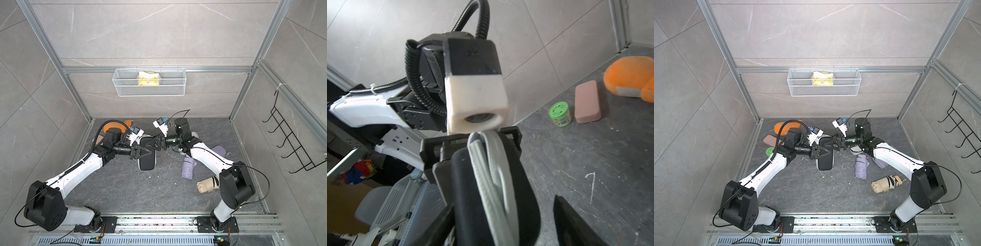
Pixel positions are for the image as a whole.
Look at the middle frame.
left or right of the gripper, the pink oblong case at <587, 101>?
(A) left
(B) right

(B) right

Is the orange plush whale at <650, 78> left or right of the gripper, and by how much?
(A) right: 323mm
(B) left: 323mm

(A) right: 323mm

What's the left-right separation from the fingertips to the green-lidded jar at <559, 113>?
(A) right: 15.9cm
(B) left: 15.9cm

(A) right: 15.9cm

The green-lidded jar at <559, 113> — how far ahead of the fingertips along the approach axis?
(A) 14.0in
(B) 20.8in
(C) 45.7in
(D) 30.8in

(A) 14.0in

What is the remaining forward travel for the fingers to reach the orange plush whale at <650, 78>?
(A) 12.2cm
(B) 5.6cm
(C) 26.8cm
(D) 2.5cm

(C) 26.8cm

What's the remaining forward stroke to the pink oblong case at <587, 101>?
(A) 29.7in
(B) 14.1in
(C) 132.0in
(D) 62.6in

(B) 14.1in

